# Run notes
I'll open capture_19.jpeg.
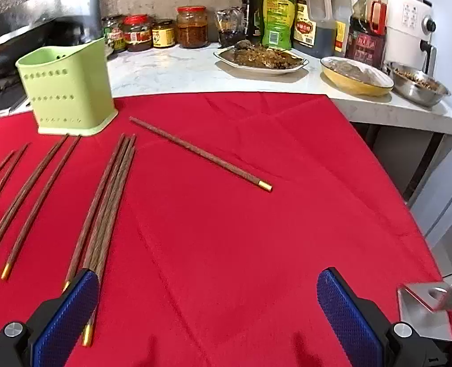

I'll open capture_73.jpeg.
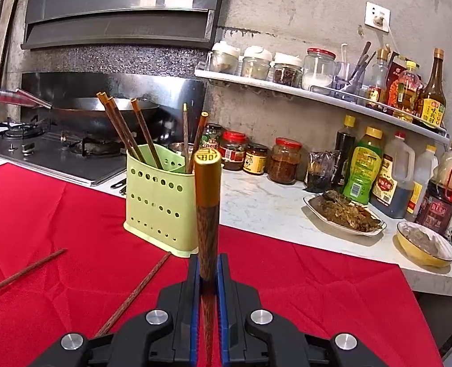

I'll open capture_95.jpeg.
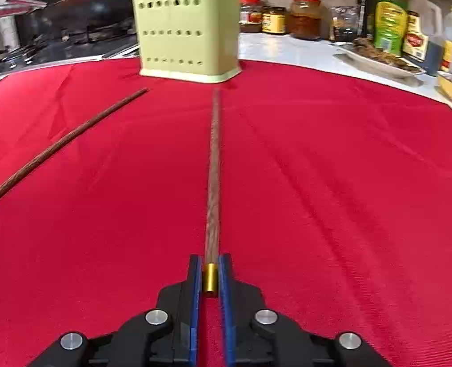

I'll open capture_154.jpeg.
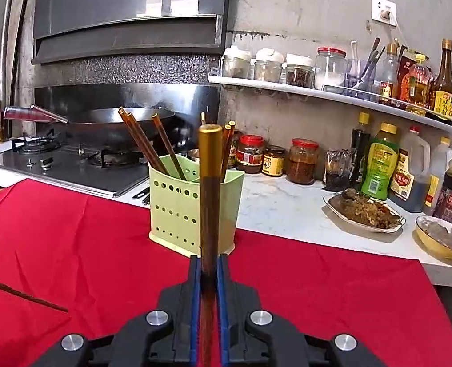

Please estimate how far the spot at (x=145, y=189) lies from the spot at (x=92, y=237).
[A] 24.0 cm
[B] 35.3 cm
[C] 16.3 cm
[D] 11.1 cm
A
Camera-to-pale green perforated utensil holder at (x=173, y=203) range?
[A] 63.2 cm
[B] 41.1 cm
B
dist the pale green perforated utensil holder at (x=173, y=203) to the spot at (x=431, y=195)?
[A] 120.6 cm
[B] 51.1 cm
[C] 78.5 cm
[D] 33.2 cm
C
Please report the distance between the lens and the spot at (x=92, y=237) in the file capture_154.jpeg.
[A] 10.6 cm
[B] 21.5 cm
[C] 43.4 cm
C
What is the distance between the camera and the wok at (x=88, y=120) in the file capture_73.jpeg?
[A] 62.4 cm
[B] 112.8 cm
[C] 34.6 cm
A
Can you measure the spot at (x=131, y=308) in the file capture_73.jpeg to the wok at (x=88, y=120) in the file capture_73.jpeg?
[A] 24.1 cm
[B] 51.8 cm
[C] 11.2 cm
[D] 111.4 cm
B
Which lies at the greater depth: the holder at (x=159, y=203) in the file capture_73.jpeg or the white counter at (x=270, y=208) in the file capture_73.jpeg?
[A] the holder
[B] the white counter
B
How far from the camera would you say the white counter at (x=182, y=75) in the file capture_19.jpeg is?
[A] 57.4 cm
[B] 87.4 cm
A
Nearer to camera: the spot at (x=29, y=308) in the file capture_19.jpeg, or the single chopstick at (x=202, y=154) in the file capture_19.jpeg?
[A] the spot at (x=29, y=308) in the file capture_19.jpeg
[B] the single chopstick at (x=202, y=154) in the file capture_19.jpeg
A
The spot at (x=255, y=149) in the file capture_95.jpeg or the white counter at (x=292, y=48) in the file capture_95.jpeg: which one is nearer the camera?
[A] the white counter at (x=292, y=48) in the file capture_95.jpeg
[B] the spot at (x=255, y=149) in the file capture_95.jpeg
B
